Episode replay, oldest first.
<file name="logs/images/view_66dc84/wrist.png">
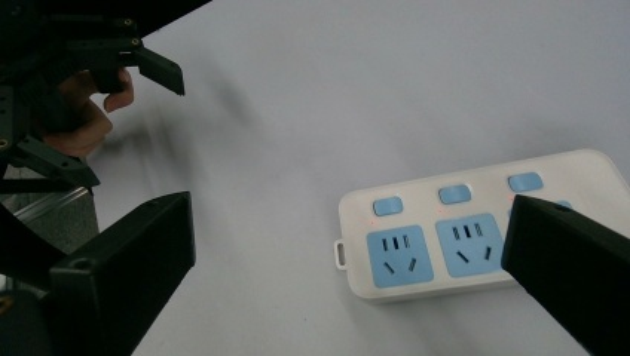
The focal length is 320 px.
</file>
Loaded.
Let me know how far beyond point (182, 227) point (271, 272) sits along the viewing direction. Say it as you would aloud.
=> Fifteen centimetres
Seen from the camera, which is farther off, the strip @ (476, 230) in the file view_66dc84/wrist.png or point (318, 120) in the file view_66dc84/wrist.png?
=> Point (318, 120) in the file view_66dc84/wrist.png
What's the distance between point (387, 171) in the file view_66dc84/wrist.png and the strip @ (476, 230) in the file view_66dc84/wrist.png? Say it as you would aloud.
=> Eight centimetres
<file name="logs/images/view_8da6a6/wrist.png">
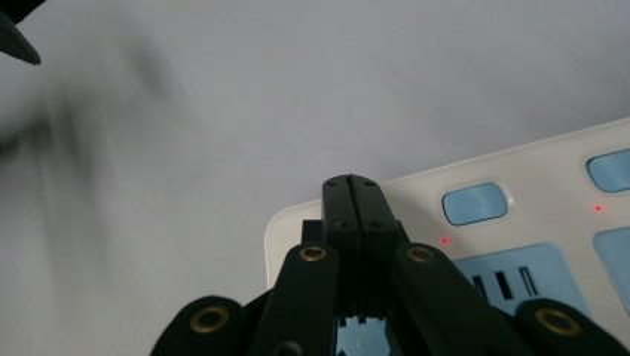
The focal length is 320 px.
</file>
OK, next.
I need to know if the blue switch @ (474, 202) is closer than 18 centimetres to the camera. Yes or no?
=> Yes
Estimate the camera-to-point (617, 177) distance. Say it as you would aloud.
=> Nine centimetres
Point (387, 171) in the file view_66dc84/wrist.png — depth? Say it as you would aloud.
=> Twenty-five centimetres
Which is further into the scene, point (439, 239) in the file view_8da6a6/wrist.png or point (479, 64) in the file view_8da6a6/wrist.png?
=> Point (479, 64) in the file view_8da6a6/wrist.png
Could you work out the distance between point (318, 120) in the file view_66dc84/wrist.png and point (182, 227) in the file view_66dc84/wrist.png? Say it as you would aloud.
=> Twenty-two centimetres
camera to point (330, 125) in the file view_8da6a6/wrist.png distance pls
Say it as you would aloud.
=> Sixteen centimetres
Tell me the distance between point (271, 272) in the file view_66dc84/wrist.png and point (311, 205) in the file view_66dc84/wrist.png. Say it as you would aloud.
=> Six centimetres
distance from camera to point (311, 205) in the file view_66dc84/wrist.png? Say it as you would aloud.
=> Twenty-five centimetres
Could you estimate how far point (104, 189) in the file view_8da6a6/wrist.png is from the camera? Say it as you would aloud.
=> Twenty centimetres
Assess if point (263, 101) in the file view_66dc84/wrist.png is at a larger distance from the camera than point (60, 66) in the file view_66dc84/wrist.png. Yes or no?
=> Yes
